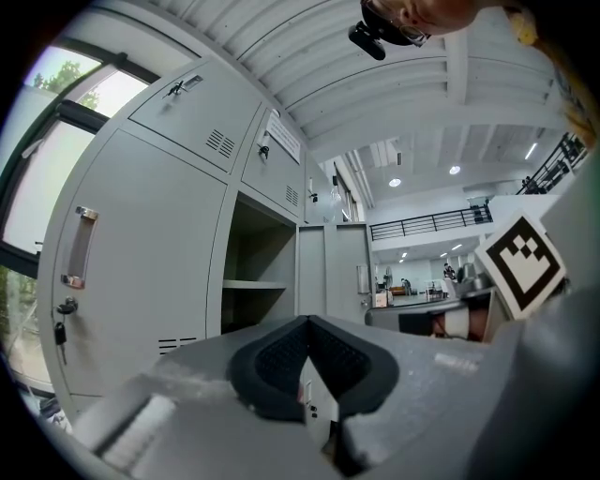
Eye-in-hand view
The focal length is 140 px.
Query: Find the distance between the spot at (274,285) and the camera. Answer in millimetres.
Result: 444 mm or so.
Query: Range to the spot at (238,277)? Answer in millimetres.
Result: Close to 651 mm.
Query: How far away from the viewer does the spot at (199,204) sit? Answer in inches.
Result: I'd estimate 9.1 in.
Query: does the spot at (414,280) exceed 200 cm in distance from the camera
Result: yes
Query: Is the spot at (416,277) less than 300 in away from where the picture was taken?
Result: yes
